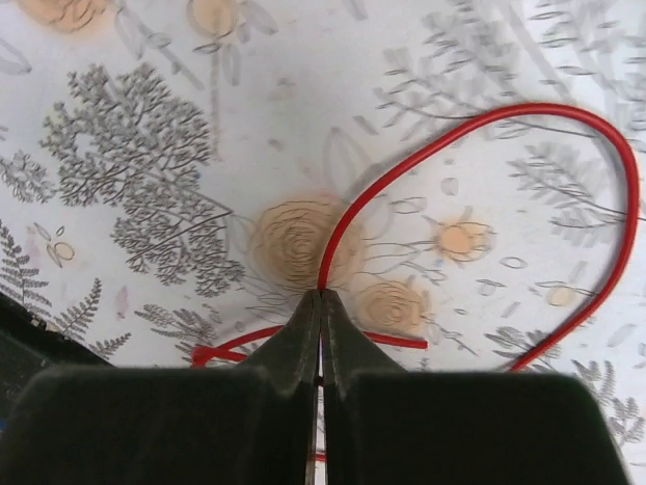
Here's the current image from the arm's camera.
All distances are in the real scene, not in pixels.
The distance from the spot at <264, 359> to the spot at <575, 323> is 5 inches.
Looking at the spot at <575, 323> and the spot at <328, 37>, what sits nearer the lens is the spot at <328, 37>.
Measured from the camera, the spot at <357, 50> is 4 inches away.
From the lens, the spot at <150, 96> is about 5 inches away.
